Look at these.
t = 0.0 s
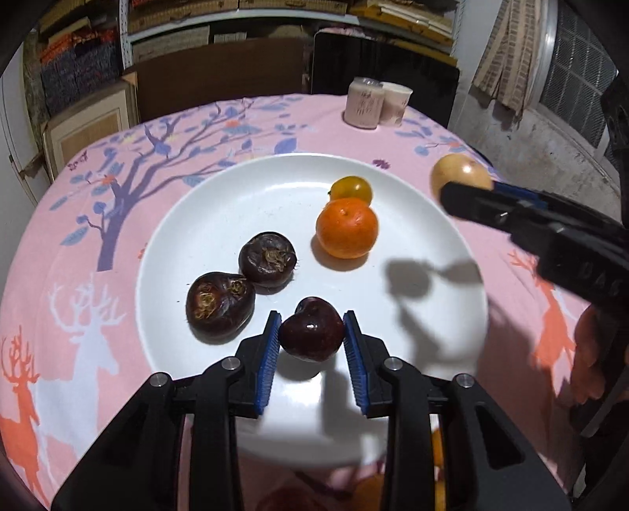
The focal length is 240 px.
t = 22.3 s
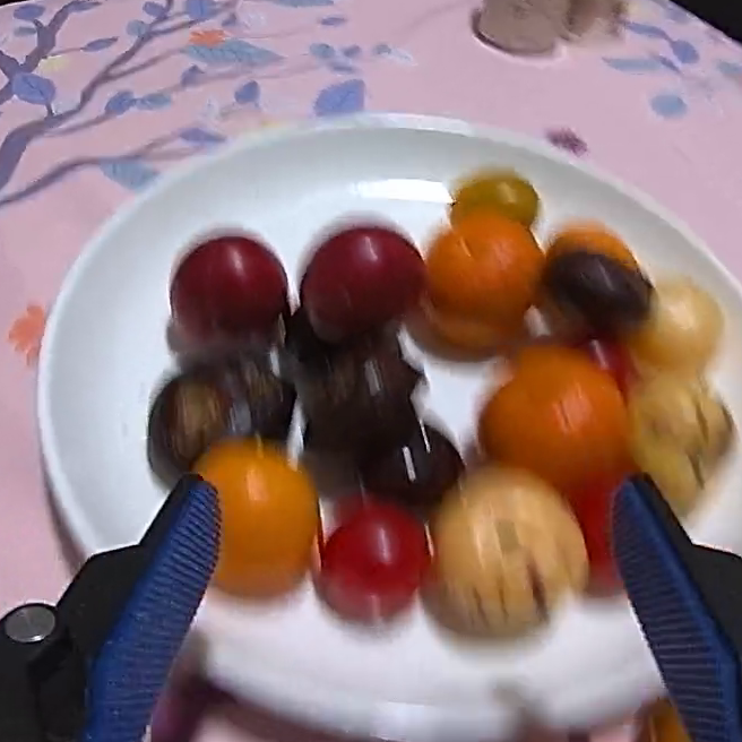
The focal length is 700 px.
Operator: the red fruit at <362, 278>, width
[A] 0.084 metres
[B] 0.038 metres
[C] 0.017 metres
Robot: [B]
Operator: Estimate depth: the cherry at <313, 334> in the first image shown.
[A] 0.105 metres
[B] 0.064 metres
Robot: [A]
